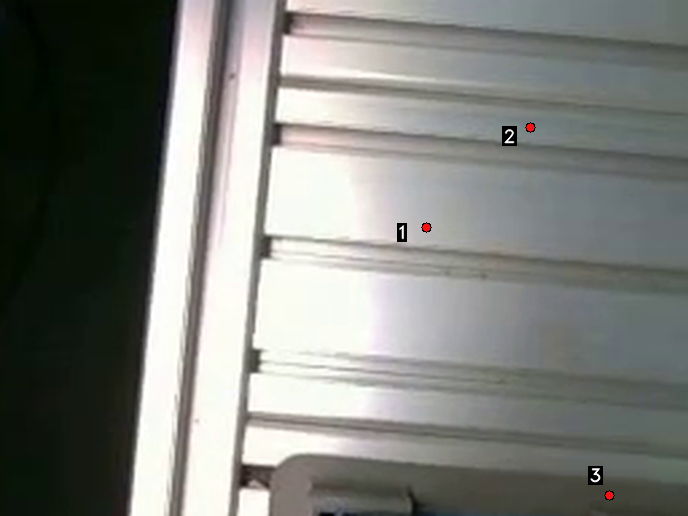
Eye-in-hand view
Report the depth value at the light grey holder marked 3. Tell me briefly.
13.9 inches from the camera.
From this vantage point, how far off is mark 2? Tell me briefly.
About 14.7 inches.
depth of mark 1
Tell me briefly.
Roughly 14.6 inches.
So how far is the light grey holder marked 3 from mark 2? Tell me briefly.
Roughly 5.1 inches in a straight line.
